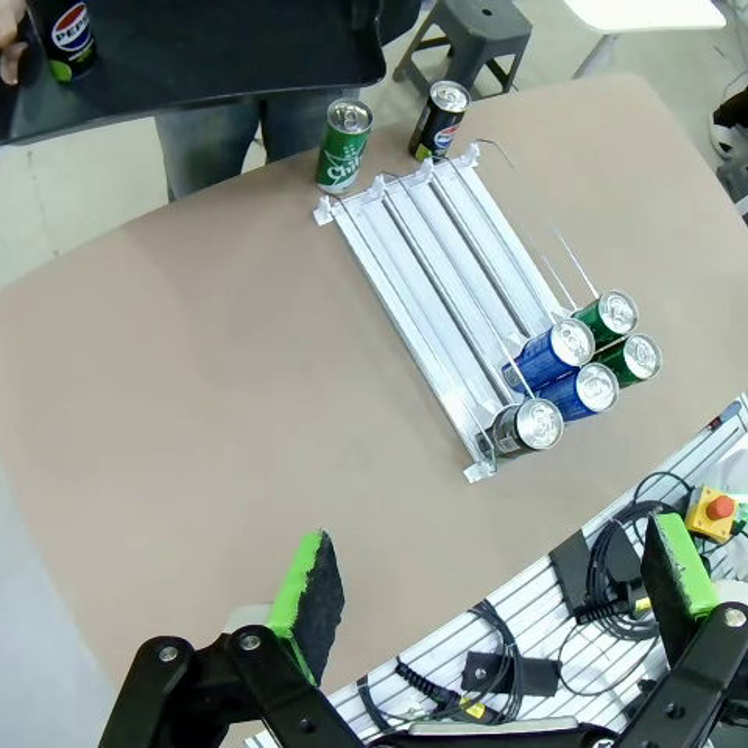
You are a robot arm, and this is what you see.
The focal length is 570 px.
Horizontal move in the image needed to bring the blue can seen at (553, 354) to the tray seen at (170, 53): left.
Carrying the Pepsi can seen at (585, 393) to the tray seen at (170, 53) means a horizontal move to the left in the frame.
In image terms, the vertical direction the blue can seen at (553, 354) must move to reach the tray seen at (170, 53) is up.
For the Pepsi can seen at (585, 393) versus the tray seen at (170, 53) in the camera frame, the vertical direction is down.
